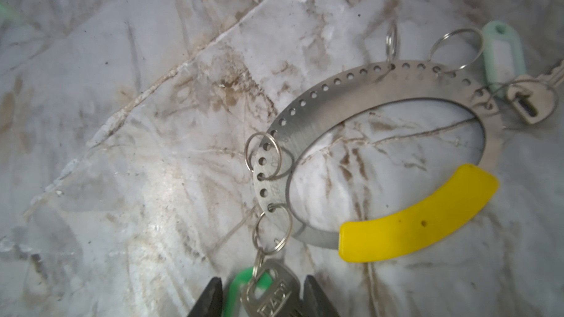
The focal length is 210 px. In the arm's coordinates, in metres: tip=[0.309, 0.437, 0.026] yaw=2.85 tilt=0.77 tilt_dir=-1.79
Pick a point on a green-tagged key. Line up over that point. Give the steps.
Green-tagged key: pixel (271, 301)
Where the gripper would land: (260, 285)
Offset right in the picture ≈ 0.006 m
Offset up in the picture ≈ -0.006 m
Picture right, in the arm's axes = (cos(yaw), sin(yaw)) = (cos(2.85), sin(2.85)) = (-0.958, 0.287)
Picture up, in the arm's axes = (-sin(yaw), cos(yaw)) = (-0.287, -0.958)
Move = offset right * picture right + offset up * picture up = 0.006 * (-0.958, 0.287) + (-0.006) * (-0.287, -0.958) = (-0.004, 0.007) m
Goal = tip + move = (0.309, 0.437) + (-0.004, 0.007) = (0.305, 0.444) m
Length of the move = sqrt((-0.004)^2 + 0.007^2) = 0.008 m
Lined up before the move (within 0.02 m)? 0.008 < 0.02, so yes
